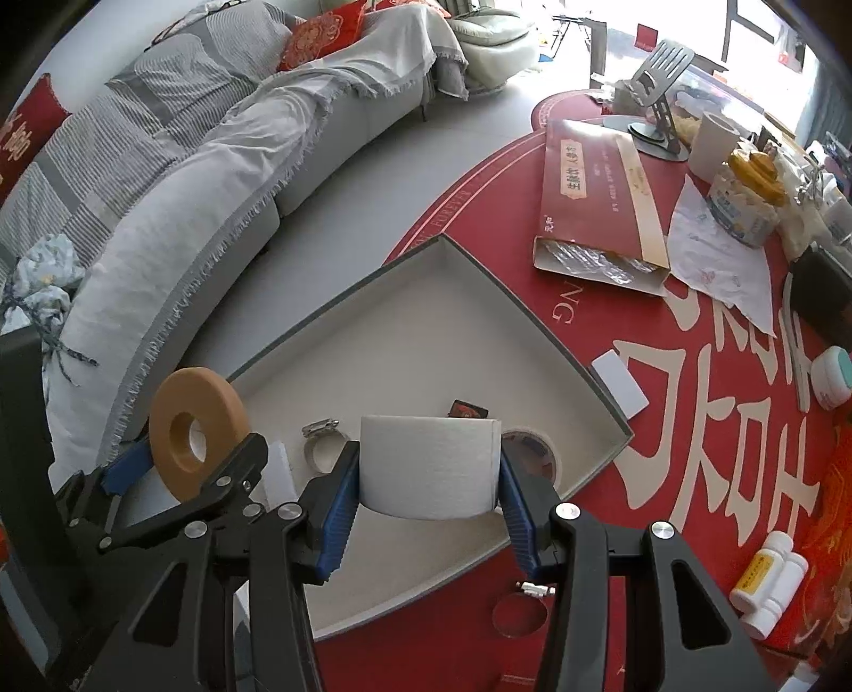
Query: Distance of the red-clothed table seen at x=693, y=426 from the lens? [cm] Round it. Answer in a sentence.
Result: In this image, the depth of the red-clothed table seen at x=693, y=426 is roughly 19 centimetres.
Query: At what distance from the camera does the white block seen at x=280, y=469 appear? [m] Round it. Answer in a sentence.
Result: The white block seen at x=280, y=469 has a depth from the camera of 0.22 metres.
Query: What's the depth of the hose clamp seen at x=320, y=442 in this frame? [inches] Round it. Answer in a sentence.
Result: Along the camera's viewing axis, the hose clamp seen at x=320, y=442 is 9 inches out.
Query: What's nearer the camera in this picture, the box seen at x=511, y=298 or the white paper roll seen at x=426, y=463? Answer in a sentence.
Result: Of the two, the box seen at x=511, y=298 and the white paper roll seen at x=426, y=463, the one nearest the camera is the white paper roll.
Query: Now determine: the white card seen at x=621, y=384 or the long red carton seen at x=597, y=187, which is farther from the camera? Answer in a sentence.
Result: Of the white card seen at x=621, y=384 and the long red carton seen at x=597, y=187, the one farther from the camera is the long red carton.
